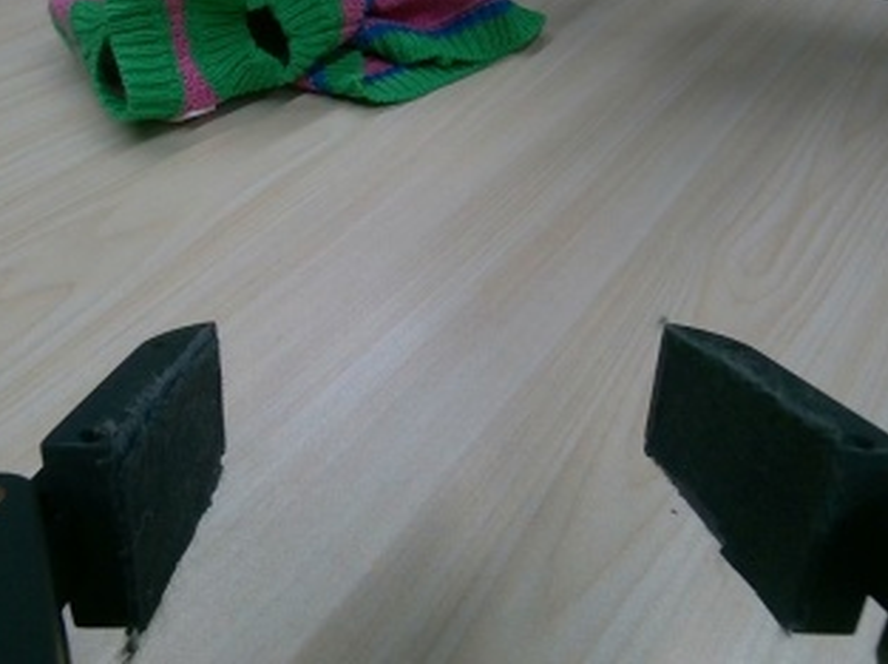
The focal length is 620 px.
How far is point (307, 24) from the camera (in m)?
0.248
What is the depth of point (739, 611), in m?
0.138
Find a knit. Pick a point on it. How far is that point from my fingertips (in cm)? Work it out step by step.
Where the fingertips would meet: pixel (435, 364), depth ~ 11.4 cm
Knit: pixel (185, 46), depth ~ 23.5 cm
Ahead = object depth - fingertip depth = 23.5 - 11.4 = 12.1 cm
Right of the fingertips ~ -8.5 cm
Down from the fingertips ~ -11.4 cm
Total distance = sqrt(ahead**2 + right**2 + down**2) = sqrt(12.1**2 + (-8.5)**2 + (-11.4)**2) = 18.7 cm
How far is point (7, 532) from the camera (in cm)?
5.9
